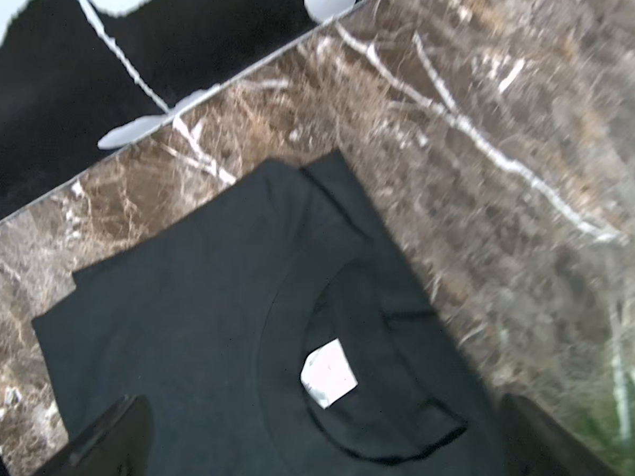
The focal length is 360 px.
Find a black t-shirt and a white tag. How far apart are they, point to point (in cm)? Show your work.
Black t-shirt: at (194, 322), depth ≈ 22.7 cm
White tag: at (326, 377), depth ≈ 22.7 cm
Offset in the image plane ≈ 9.0 cm
Depth offset = 22.7 - 22.7 = 0.0 cm
Distance = √(offset in the image plane² + depth offset²) = √(9.0² + 0.0²) = 9.0 cm
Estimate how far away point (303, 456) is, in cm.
21.1
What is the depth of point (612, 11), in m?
0.355
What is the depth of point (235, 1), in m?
0.280
